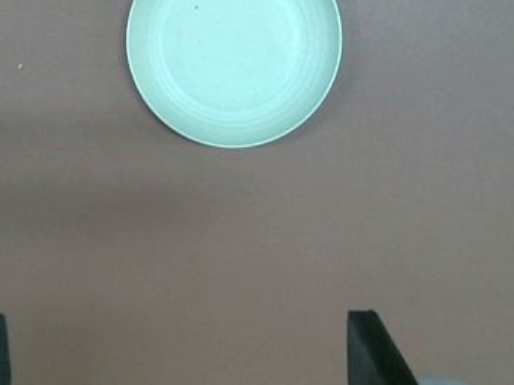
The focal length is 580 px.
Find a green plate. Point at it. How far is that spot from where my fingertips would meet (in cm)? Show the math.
Where the fingertips would meet: pixel (178, 323), depth ~ 16.4 cm
Green plate: pixel (233, 26), depth ~ 61.9 cm
Ahead = object depth - fingertip depth = 61.9 - 16.4 = 45.5 cm
Right of the fingertips ~ 3.0 cm
Down from the fingertips ~ -15.4 cm
Total distance = sqrt(ahead**2 + right**2 + down**2) = sqrt(45.5**2 + 3.0**2 + (-15.4)**2) = 48.1 cm
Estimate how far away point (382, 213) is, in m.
0.64
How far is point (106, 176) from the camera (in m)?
0.65
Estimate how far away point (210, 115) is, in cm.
62.6
